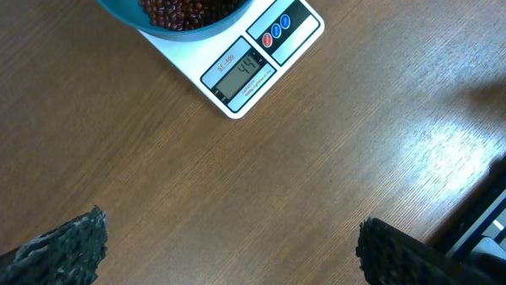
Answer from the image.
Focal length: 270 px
Question: Project the fingertip-to-scale at x=235, y=62 vector onto the approach axis: how long is it? A rough figure will do.
Answer: about 23 cm

